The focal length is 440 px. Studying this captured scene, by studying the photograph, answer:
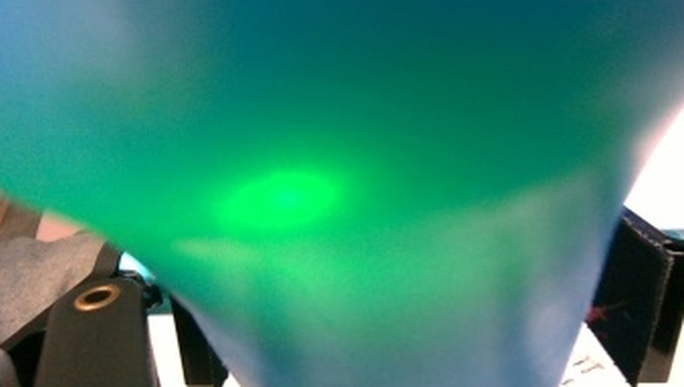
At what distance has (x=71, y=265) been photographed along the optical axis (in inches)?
10.97

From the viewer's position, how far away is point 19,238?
32.3 centimetres

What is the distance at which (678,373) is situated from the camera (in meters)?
0.14

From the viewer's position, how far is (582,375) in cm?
14.5

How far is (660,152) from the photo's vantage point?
198 mm

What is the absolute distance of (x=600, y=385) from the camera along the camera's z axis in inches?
5.59
